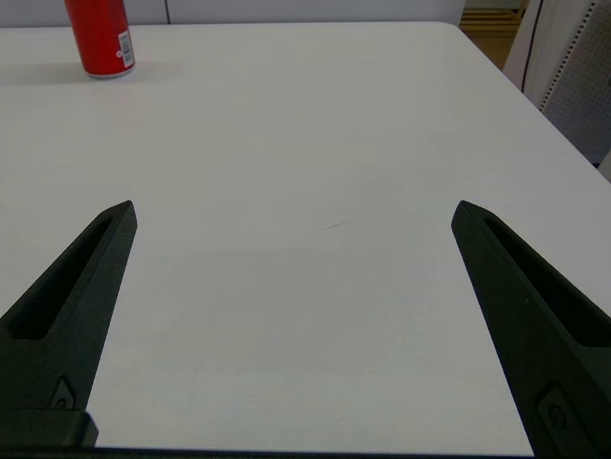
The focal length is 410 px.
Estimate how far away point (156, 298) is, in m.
0.26
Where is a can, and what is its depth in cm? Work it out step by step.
Pixel: (101, 37)
Opposite edges: (75, 41), (129, 30)
Size in pixels = √((129 - 75)² + (41 - 30)²) = 55 px
Actual size ≈ 5.9 cm
Distance = focal length · actual size / size in pixels = 410 · 5.9 / 55 = 44.0 cm
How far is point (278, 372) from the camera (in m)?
0.23
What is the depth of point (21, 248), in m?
0.29
